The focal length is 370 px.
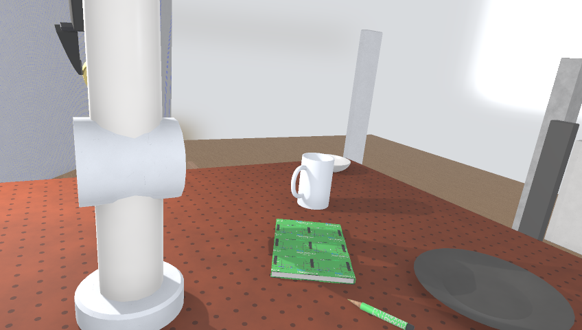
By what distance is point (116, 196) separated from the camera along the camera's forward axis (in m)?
0.385

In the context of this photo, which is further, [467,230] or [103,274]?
[467,230]

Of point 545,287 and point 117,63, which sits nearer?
point 117,63

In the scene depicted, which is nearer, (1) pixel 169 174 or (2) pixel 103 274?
(1) pixel 169 174

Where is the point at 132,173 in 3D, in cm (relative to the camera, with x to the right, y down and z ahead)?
(-16.2, 0.9, 37.6)

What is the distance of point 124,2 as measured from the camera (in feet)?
1.163

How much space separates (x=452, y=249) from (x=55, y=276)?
0.645 meters

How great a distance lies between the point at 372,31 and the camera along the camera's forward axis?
1.942 meters

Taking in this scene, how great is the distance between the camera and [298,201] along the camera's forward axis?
2.816ft

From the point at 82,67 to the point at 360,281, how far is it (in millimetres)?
571

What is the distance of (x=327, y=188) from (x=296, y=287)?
32.3 centimetres

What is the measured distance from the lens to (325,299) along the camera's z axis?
525 millimetres

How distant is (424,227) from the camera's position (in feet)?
2.628

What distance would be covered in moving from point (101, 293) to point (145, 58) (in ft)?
0.907

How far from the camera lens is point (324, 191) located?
2.719ft

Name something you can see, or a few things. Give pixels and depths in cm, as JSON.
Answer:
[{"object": "mug", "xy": [313, 181], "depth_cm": 81.7}, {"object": "plate", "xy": [493, 291], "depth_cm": 57.9}, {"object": "pen", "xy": [383, 315], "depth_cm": 49.0}, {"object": "book", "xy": [311, 252], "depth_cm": 62.5}]

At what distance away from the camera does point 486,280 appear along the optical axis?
609 millimetres

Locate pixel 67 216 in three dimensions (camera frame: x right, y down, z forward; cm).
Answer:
(-41.8, 9.6, 68.9)
